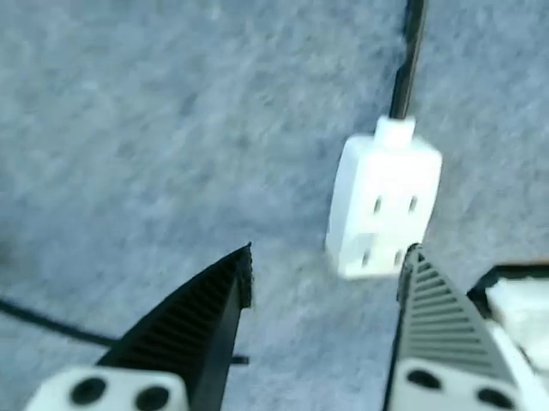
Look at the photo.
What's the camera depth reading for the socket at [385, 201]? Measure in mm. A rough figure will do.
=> 128 mm, roughly.
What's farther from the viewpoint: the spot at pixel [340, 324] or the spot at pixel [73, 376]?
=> The spot at pixel [340, 324], I'd say.
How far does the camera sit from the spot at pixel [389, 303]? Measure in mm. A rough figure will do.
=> About 183 mm.
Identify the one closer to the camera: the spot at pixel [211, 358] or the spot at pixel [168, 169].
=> Closer: the spot at pixel [211, 358]
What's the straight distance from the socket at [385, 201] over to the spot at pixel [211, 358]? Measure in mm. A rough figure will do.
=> About 74 mm, straight-line.
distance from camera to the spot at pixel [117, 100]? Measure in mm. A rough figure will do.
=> Looks like 114 mm.
